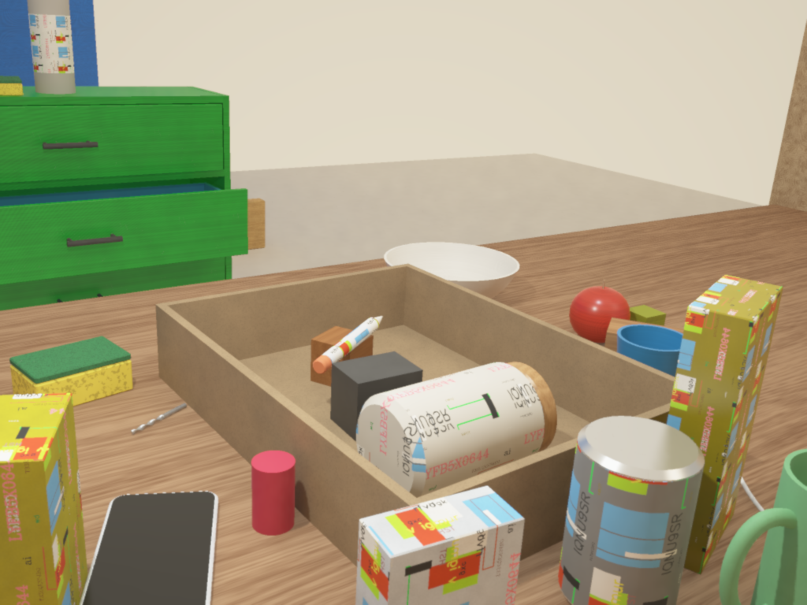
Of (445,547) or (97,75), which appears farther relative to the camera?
(97,75)

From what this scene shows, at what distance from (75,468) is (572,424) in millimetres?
434

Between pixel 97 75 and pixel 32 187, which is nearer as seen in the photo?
pixel 32 187

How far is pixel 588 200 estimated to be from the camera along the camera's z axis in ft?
16.716

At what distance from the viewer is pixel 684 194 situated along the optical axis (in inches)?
214.57

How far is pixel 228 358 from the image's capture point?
65.7 cm

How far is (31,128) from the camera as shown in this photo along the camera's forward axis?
1.568 meters

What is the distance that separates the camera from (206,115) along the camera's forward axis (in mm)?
1761

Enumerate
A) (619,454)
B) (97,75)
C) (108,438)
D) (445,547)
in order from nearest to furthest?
(445,547) < (619,454) < (108,438) < (97,75)

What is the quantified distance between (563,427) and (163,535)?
1.182ft

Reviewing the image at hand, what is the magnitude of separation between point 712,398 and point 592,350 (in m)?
0.218

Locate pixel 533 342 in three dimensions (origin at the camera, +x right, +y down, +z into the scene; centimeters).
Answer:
(12.5, 3.8, 78.6)

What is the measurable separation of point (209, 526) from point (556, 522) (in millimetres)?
239

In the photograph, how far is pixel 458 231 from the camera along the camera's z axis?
4160 mm

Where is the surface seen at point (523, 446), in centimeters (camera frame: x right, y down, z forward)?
(9.1, 10.9, 61.8)

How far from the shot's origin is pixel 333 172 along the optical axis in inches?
216.85

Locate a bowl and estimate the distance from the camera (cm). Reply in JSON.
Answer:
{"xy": [459, 265], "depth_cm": 111.8}

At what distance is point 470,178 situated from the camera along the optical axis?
5595 mm
